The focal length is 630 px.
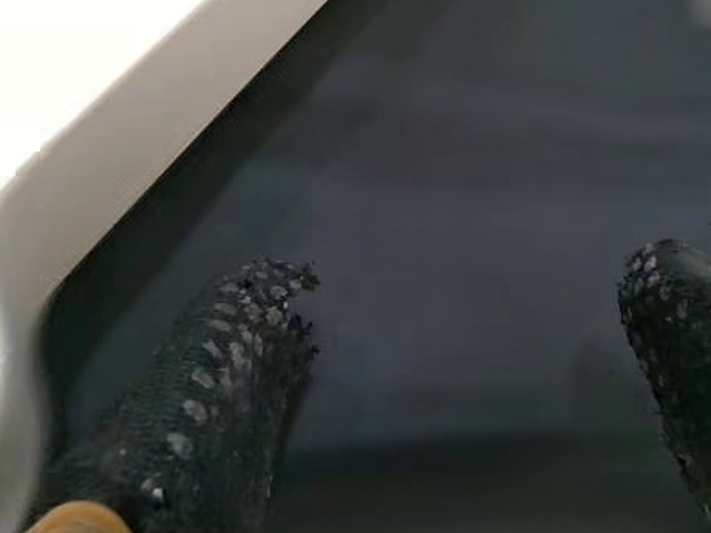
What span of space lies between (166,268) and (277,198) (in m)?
0.032

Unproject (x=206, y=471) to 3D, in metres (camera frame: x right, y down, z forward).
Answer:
(-0.015, 0.021, 0.065)

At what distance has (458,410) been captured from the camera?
135 mm

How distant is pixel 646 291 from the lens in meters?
0.085

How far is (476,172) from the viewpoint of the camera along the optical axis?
0.166 m

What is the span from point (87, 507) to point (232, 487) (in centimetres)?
1.5

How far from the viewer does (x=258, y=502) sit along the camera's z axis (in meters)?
0.076

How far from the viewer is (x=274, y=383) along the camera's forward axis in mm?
81

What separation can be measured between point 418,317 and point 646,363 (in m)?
0.063

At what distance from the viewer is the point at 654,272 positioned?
0.085m

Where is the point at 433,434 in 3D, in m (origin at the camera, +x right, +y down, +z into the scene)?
(0.017, 0.035, 0.133)

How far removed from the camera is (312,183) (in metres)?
0.154

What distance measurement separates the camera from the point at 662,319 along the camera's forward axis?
0.081 metres

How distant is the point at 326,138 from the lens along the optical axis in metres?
0.160

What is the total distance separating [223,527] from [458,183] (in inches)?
4.52

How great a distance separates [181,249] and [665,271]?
0.096 metres

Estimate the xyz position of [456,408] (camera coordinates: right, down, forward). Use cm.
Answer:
(2.2, 3.1, 13.5)

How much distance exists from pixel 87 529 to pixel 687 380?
0.218 feet
